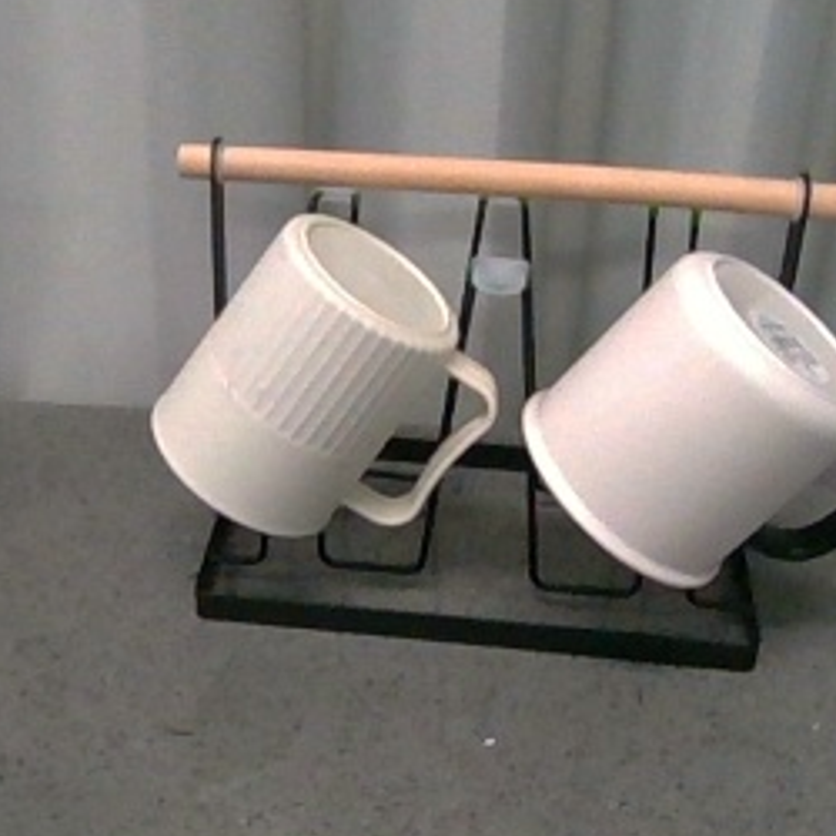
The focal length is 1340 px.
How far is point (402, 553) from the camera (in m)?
0.58
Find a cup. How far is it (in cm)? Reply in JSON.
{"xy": [329, 349], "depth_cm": 46.0}
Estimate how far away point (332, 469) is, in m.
0.49
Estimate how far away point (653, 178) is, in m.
0.50
